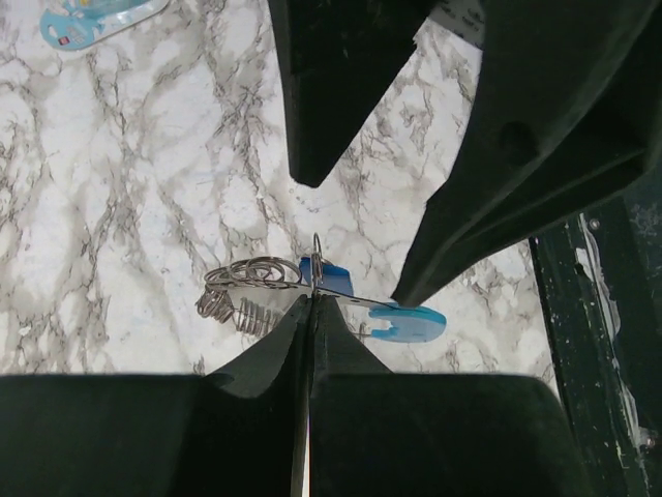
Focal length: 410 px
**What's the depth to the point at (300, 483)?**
0.086 m

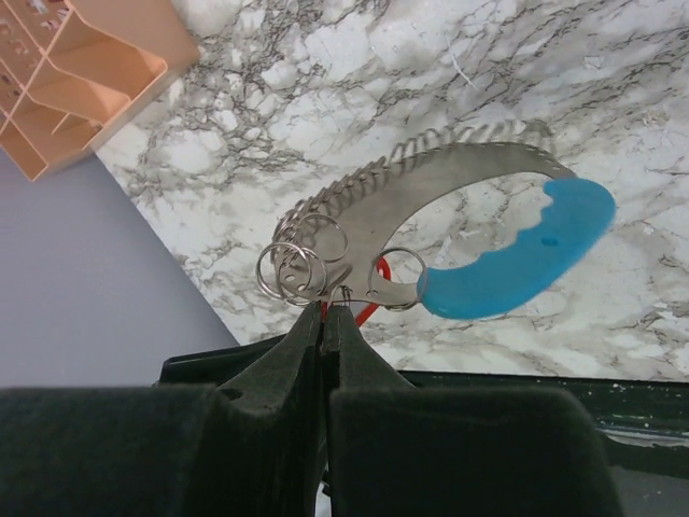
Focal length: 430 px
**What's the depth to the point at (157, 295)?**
0.690 m

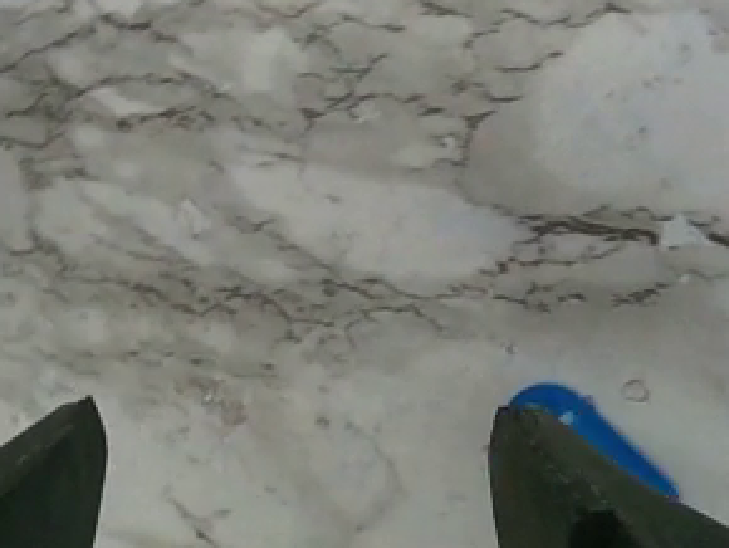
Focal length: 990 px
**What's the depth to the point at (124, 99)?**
0.267 m

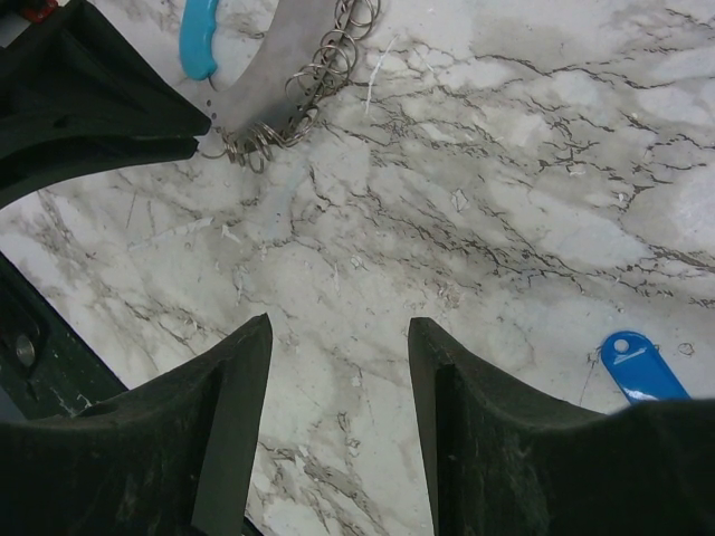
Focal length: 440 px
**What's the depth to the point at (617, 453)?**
0.038 m

